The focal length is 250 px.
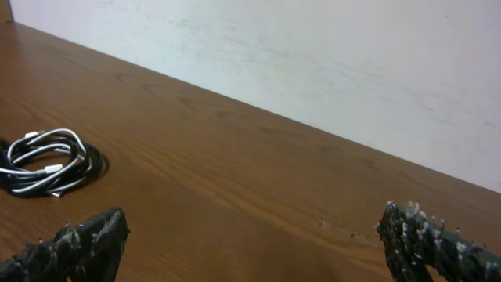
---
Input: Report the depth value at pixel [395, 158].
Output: 548 mm.
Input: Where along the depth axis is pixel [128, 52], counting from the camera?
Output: 720 mm.
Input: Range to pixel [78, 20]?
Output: 732 mm.
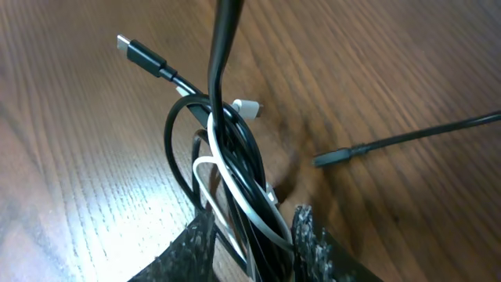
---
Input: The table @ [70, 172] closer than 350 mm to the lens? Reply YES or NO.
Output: YES.
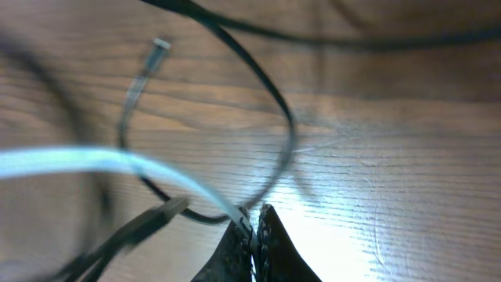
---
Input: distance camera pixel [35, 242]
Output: 318 mm.
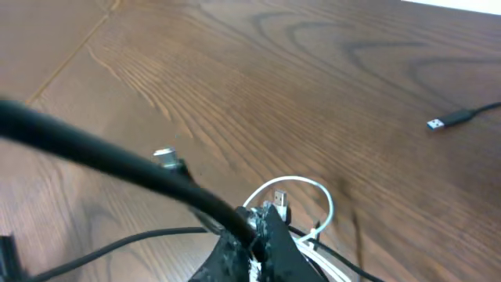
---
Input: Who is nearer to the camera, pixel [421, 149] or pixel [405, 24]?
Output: Pixel [421, 149].
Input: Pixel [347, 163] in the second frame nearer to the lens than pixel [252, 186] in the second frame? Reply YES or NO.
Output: NO.
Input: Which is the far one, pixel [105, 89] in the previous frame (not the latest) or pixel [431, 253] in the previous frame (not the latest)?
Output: Pixel [105, 89] in the previous frame (not the latest).
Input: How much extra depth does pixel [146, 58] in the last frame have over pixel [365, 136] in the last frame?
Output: 266 mm.
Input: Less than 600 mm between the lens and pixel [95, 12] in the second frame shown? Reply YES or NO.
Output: YES.
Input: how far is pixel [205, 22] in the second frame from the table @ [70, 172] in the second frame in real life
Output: 170 mm.
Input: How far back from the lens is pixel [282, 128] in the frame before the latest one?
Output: 174 mm.
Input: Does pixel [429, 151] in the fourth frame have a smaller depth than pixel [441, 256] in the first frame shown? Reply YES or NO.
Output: NO.
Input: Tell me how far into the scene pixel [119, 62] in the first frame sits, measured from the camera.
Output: 700 mm.
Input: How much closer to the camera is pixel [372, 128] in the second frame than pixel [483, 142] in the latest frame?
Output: 76 mm.
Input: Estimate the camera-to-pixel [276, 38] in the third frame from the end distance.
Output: 211 mm.
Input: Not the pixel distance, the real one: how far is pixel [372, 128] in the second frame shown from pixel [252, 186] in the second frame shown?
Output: 131 mm.
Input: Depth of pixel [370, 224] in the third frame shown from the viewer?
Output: 161 mm.
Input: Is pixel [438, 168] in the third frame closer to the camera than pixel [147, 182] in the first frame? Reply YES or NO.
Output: YES.
